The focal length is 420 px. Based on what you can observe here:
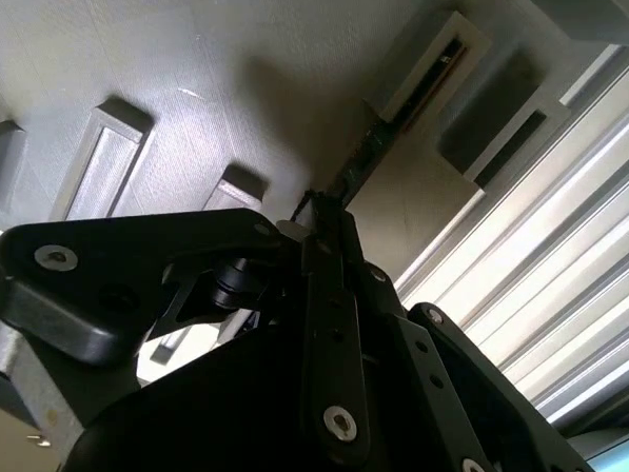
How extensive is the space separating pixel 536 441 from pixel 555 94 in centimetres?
12.5

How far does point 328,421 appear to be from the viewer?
61 mm

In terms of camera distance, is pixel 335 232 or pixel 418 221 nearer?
pixel 335 232

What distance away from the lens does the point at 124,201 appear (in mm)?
162

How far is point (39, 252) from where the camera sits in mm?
70

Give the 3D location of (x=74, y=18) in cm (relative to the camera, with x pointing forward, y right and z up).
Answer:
(13.2, -7.7, 7.0)

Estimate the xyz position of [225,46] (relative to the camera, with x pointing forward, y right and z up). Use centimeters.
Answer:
(13.9, -3.0, 6.3)

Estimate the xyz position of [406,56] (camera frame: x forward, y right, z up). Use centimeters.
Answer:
(14.0, 3.1, 6.0)

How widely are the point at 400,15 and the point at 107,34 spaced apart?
0.316 ft

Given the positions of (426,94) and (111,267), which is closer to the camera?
(111,267)

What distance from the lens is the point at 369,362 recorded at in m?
0.089

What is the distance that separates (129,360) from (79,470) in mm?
21

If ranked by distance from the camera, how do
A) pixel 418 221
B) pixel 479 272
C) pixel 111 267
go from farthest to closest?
pixel 479 272 > pixel 418 221 > pixel 111 267

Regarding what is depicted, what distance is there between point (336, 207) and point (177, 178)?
62 millimetres

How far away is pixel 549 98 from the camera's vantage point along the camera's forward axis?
13.0 cm

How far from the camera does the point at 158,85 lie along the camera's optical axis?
143 mm

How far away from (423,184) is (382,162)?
1.9 cm

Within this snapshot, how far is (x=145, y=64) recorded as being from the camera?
0.140m

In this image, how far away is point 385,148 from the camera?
0.146 metres

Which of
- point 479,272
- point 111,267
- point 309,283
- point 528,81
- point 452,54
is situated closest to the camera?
point 111,267

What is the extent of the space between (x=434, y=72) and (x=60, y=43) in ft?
0.400

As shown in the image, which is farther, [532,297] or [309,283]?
[532,297]

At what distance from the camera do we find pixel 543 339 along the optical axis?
0.221 m
